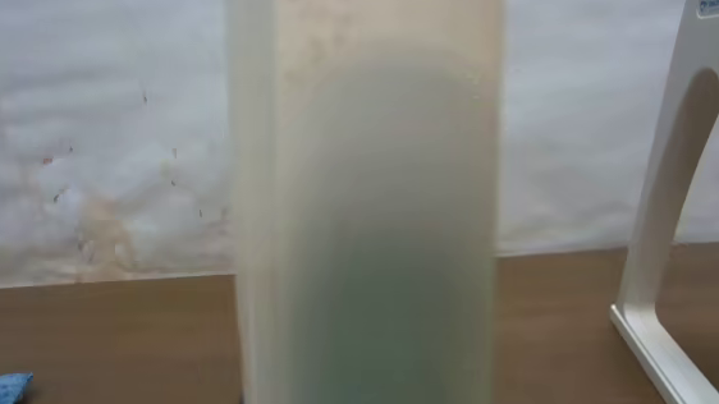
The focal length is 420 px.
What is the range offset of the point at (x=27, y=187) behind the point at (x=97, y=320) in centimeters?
Depth difference is 7.2 cm.
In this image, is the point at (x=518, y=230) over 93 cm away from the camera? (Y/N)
N
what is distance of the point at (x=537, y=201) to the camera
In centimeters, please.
The depth is 45.0 cm.
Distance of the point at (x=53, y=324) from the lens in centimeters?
43.5 cm or so.
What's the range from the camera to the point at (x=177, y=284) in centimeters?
Roughly 48.7 cm.
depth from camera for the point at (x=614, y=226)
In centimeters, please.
45.0 cm from the camera.
